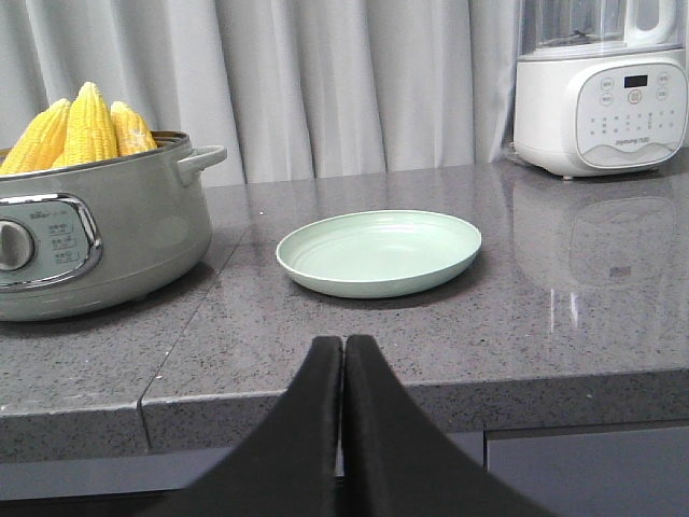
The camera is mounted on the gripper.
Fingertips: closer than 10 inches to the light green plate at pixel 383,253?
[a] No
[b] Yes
[a] No
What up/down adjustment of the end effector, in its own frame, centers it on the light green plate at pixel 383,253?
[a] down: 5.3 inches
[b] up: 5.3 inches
[a] down: 5.3 inches
